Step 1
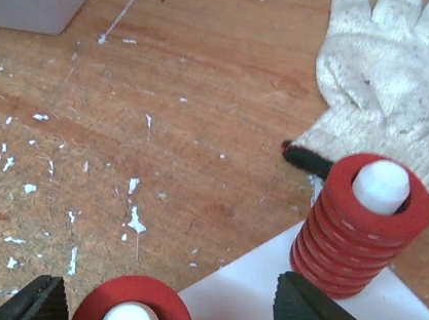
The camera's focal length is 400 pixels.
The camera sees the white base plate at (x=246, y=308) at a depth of 149 millimeters.
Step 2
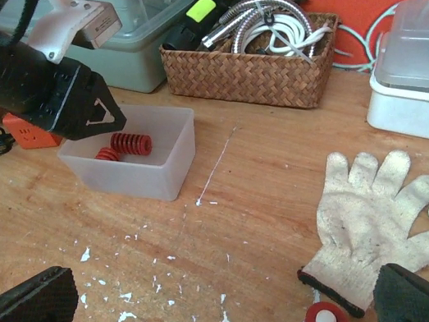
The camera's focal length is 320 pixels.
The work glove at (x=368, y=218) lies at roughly 343 millimeters from the camera.
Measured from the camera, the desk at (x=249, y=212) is 378 millimeters away.
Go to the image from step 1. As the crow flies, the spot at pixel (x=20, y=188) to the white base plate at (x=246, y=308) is 122 millimeters.
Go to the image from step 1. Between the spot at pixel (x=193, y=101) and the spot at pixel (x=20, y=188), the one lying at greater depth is the spot at pixel (x=193, y=101).
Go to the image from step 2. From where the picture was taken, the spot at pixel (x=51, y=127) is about 272 millimeters away.
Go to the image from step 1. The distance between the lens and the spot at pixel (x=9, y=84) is 233 millimeters.
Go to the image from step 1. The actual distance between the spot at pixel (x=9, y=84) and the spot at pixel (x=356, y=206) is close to 211 millimeters.
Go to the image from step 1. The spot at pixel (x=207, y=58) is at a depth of 260 millimeters.
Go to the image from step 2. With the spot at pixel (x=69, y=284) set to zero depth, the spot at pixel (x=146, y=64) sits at 445 millimeters.
